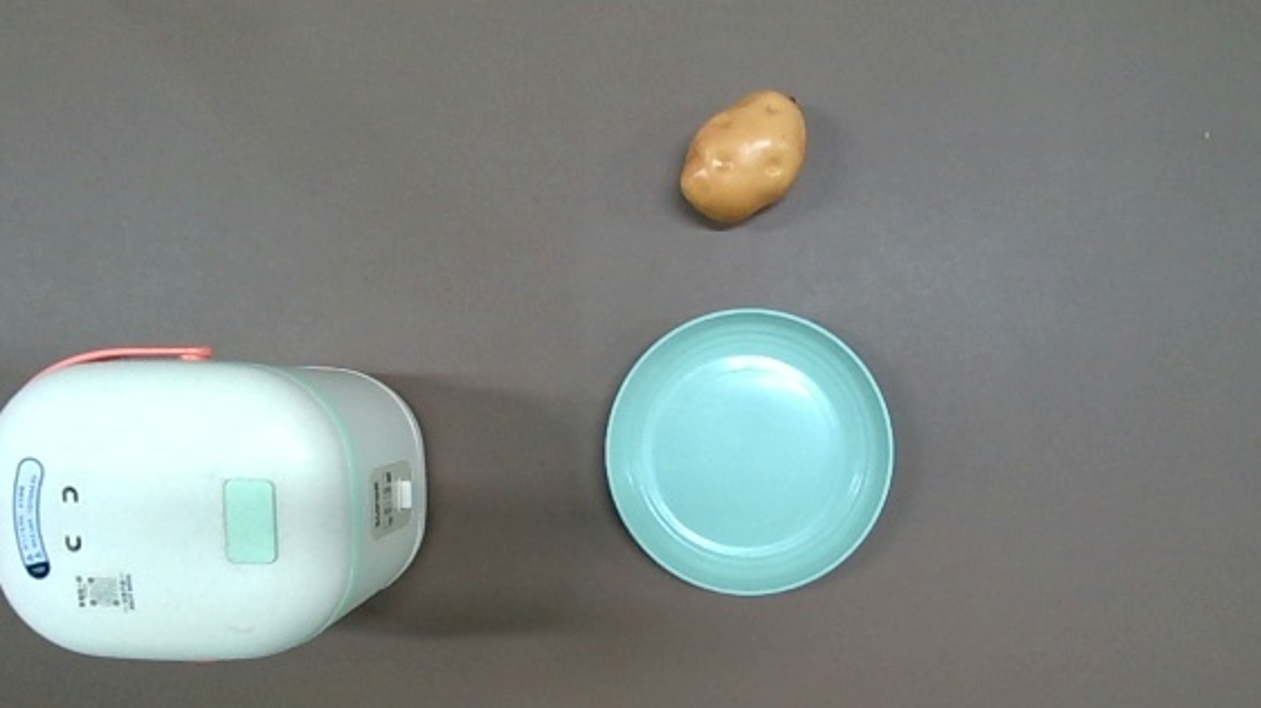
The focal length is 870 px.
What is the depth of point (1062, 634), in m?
0.633
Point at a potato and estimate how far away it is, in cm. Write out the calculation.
Position in the image: (745, 156)
Endpoints: (684, 195), (804, 123)
Size in the image = sqrt((804 - 684)^2 + (195 - 123)^2) = 140 px
Actual size: about 8.9 cm
Distance from the camera = focal length * actual size / size in the image = 870 * 8.9 / 140 = 55.3 cm
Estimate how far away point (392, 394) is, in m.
0.584
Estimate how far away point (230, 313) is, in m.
0.611
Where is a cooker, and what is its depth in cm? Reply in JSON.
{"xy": [196, 511], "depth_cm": 44.1}
